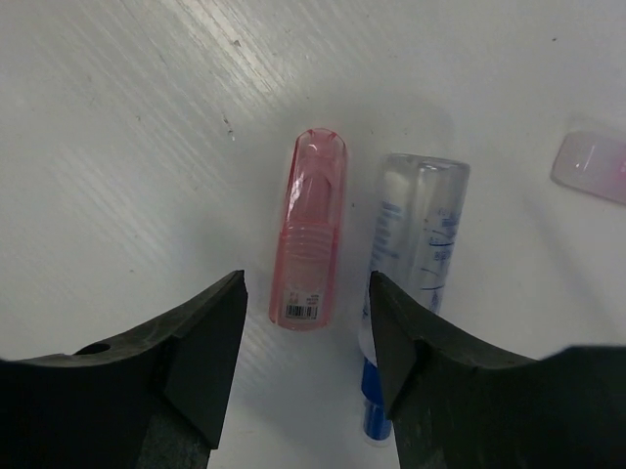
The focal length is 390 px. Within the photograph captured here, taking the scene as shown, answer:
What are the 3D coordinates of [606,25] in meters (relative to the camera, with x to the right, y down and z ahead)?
(0.117, -0.084, 0.155)

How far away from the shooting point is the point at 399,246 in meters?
0.145

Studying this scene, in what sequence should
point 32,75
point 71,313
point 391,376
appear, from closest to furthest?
point 391,376 < point 32,75 < point 71,313

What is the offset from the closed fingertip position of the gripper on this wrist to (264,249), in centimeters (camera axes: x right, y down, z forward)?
(-1.9, -1.1, 1.8)

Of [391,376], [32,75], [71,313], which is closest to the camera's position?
[391,376]

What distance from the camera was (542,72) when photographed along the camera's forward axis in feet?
0.519

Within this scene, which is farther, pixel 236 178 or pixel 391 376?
pixel 236 178

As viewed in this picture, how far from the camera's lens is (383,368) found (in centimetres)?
11.4

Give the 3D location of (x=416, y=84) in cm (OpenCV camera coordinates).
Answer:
(3.8, -6.0, 15.5)

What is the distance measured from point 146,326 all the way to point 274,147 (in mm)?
90

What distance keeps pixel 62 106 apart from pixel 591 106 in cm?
21.6

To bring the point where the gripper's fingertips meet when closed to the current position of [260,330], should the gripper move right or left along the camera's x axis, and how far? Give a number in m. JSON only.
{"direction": "left", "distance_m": 0.022}

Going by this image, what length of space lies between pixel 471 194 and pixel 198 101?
122mm

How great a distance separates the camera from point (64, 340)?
170 millimetres

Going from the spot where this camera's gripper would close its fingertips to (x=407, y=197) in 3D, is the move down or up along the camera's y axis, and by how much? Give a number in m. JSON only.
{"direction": "up", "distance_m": 0.032}

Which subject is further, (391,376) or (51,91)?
(51,91)

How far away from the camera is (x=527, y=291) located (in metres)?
0.185

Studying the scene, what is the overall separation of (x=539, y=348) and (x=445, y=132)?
0.123 m

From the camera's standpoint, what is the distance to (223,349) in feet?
0.383

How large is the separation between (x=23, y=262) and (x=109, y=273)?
0.112 feet

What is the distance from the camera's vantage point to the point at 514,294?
18.5cm

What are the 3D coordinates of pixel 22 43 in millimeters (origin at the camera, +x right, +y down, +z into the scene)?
(-108, -68, 138)

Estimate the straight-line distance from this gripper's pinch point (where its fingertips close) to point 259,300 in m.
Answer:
0.035

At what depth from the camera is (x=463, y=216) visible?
0.564ft

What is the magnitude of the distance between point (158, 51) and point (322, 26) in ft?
0.205

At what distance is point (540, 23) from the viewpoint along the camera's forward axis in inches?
6.01
